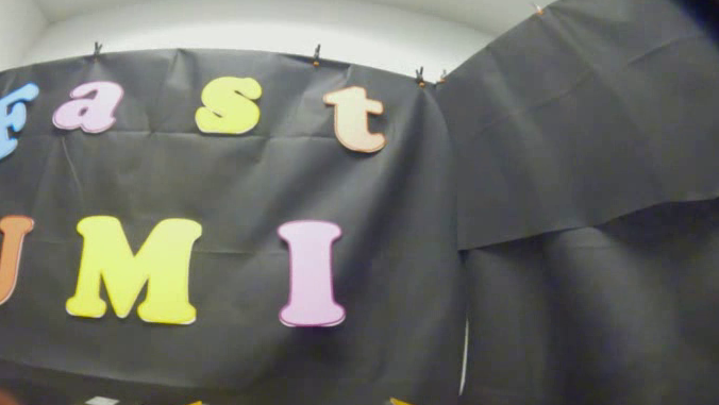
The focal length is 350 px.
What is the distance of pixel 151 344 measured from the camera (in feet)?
2.08

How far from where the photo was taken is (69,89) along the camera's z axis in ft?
2.55

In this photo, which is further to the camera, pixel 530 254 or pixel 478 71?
pixel 478 71

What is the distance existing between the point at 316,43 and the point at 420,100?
1.648 feet

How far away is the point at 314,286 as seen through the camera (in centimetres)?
82.5

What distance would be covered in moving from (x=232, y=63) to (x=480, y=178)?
90.8cm

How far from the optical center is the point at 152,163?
82.5 centimetres

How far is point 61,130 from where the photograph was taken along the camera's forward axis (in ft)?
2.40

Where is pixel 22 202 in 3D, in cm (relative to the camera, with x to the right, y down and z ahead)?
(-90.3, -7.3, 60.9)

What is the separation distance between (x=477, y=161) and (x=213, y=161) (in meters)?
0.78

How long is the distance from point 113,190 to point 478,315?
42.32 inches

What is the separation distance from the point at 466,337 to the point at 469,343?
37 millimetres

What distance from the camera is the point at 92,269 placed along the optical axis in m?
0.65

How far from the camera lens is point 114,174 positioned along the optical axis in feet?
2.51

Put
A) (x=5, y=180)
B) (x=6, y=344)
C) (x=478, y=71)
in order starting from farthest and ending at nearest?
(x=478, y=71) → (x=5, y=180) → (x=6, y=344)

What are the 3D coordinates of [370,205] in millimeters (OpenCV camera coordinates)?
(32, 9, 965)

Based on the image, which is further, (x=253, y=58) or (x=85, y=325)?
(x=253, y=58)

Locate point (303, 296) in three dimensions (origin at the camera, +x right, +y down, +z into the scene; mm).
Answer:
(-135, 260, 806)

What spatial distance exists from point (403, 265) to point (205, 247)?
53.5 centimetres

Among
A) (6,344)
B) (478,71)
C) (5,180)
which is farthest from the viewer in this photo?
(478,71)

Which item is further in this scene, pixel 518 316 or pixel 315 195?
pixel 315 195

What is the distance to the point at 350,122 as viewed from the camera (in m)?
1.09

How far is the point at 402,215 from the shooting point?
1.01 m
